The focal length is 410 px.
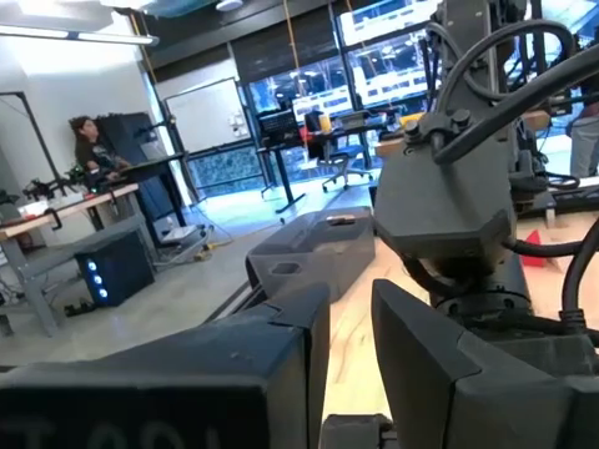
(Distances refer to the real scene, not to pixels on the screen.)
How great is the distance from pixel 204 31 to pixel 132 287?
11.134 ft

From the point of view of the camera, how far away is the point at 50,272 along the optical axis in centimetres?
333.1

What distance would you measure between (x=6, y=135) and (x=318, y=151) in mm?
3112

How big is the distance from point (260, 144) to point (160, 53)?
6.132ft

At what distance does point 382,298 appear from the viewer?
9.1 centimetres

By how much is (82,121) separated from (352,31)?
305.1 cm

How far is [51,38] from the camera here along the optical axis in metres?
4.16

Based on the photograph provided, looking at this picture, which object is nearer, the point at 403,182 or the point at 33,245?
the point at 403,182

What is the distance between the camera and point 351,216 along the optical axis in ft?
2.36

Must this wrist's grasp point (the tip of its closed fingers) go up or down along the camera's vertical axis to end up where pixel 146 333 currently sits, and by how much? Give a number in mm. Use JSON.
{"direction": "down", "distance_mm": 707}

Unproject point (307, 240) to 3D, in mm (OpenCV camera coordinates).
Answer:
(16, 29, 760)

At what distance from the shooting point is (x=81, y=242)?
3.43 metres

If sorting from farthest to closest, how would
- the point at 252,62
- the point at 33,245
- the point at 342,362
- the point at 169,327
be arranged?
the point at 252,62
the point at 33,245
the point at 169,327
the point at 342,362

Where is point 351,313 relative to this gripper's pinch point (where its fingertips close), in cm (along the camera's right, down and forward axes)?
(5.4, 9.5, 41.3)

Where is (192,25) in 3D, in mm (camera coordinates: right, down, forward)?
(-1343, -2512, 5139)

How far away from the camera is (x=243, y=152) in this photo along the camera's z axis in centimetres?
525.6

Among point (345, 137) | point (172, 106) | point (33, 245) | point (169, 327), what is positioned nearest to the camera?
point (169, 327)

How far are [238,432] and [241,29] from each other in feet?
18.12

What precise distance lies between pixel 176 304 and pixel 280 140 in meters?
2.48

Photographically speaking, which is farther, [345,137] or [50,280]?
[345,137]

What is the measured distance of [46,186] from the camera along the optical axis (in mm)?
3480

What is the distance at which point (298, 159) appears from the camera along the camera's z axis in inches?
197.94

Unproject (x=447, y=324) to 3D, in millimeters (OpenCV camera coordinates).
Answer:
(28, 19, 76)

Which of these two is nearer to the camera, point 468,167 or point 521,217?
point 468,167

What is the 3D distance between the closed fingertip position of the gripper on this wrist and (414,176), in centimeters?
11.4

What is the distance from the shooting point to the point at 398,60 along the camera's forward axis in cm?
446.7

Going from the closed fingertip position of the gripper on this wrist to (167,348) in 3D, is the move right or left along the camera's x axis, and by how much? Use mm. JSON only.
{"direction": "left", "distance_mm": 32}
